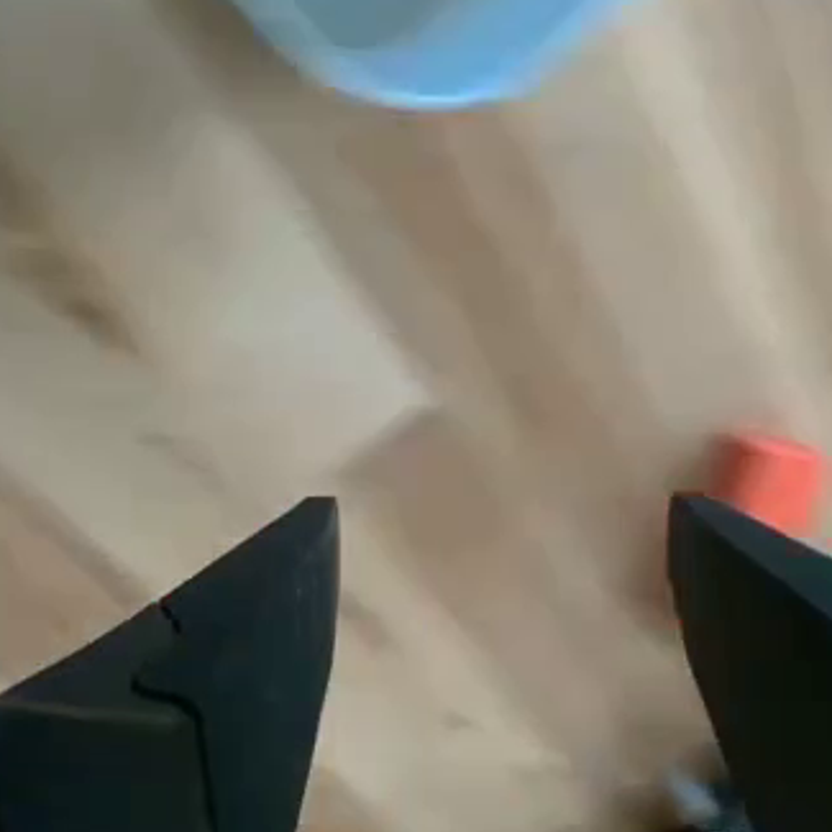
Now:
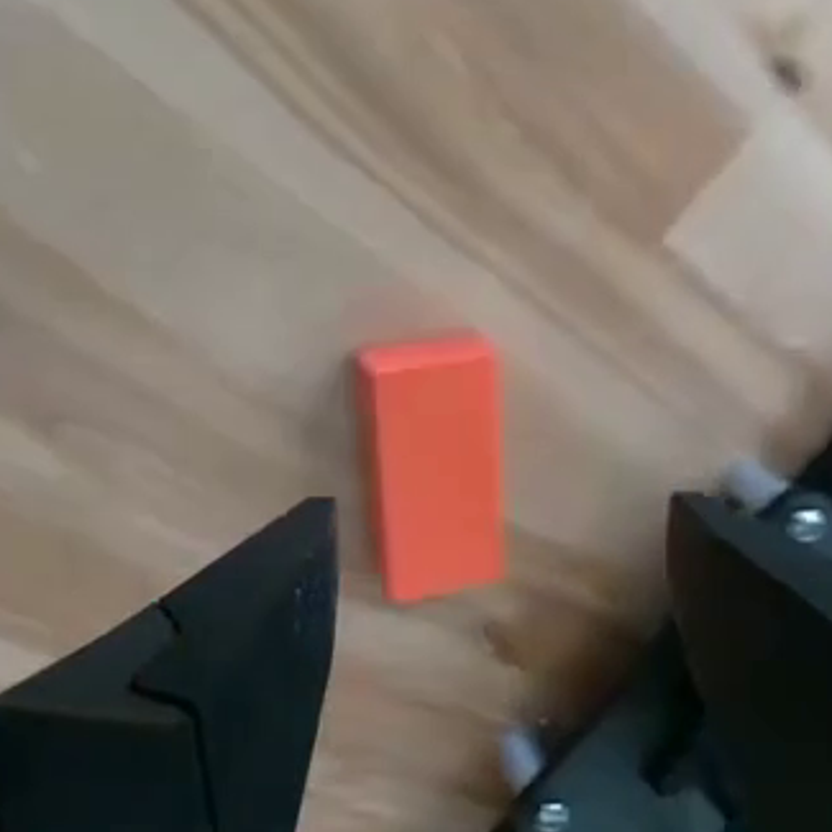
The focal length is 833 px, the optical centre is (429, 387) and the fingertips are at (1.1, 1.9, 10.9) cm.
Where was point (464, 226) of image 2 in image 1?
[826, 366]
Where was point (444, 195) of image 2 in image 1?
[823, 341]
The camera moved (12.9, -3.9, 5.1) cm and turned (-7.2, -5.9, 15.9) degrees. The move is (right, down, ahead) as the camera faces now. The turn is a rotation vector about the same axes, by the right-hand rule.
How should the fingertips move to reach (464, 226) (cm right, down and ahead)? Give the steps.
In image 1: (826, 366)
Lens distortion: small
With the camera's turn undone = (826, 366) rotated by (7.2, 5.9, -15.9) degrees = (907, 128)
Parallax in x = 907 - 464 = 443 px
Pixels from centre = 907 - 429 = 478 px
Depth = (focal length * move right - pixels from centre * move ahead) / parallax = (833 * 12.9 - 478 * 5.1) / 443 = (10745.7 - 2437.8) / 443 = 8307.9 / 443 = 18.8 cm
Right of the camera = (x - centre x) * depth / focal length = (464 - 429) * 18.8 / 833 = 0.8 cm
Down from the camera = (y - centre y) * depth / focal length = (226 - 387) * 18.8 / 833 = -3.6 cm
Offset = (right, down, depth) - fingertips = (0.8, -3.6, 18.8) - (1.1, 1.9, 10.9) = (-0.3, -5.5, 7.9) cm
Between the fingers? no
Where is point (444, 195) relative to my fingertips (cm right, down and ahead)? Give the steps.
In image 1: (823, 341)
Lens distortion: small
With the camera's turn undone = (823, 341) rotated by (7.2, 5.9, -15.9) degrees = (898, 102)
Parallax in x = 898 - 444 = 454 px
Pixels from centre = 898 - 429 = 469 px
Depth = (focal length * move right - pixels from centre * move ahead) / parallax = (833 * 12.9 - 469 * 5.1) / 454 = (10745.7 - 2391.9) / 454 = 8353.8 / 454 = 18.4 cm
Right of the camera = (x - centre x) * depth / focal length = (444 - 429) * 18.4 / 833 = 0.3 cm
Down from the camera = (y - centre y) * depth / focal length = (195 - 387) * 18.4 / 833 = -4.2 cm
Offset = (right, down, depth) - fingertips = (0.3, -4.2, 18.4) - (1.1, 1.9, 10.9) = (-0.8, -6.1, 7.5) cm
Between the fingers? no
